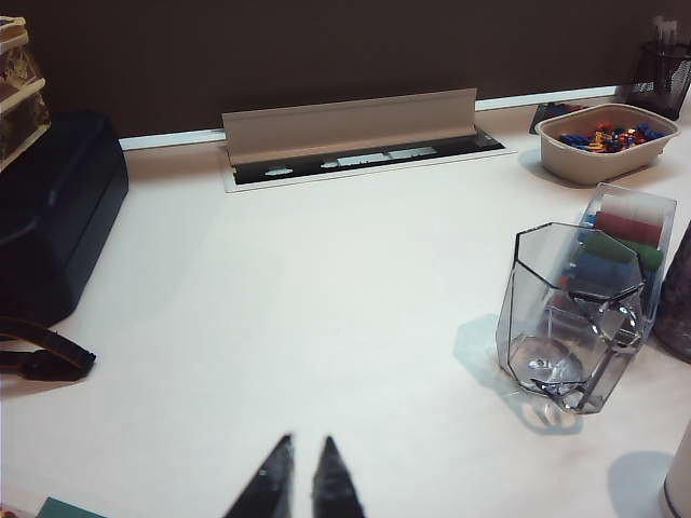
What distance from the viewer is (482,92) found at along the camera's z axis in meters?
0.78

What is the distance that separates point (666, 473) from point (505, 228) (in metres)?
0.28

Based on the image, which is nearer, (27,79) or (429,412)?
(429,412)

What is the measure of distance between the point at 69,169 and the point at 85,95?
0.24 metres

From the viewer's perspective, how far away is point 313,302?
43.0cm

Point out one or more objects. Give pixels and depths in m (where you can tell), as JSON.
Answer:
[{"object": "clear faceted holder", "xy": [566, 317]}, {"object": "beige tray", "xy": [605, 140], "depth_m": 0.645}]

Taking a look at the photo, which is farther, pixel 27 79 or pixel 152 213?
pixel 152 213

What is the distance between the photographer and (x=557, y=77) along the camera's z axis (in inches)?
31.58

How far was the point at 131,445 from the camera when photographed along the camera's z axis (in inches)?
12.59

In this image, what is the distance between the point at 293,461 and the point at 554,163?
18.86 inches

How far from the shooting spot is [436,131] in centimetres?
73.4

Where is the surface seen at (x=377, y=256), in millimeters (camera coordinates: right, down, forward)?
(22, -4, 485)

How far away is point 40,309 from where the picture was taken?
391 millimetres

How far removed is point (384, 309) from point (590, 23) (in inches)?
24.56

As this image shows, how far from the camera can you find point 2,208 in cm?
38.0

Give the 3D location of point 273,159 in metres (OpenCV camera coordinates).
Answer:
(-0.109, -0.136, 0.661)

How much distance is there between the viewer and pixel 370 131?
0.71 metres
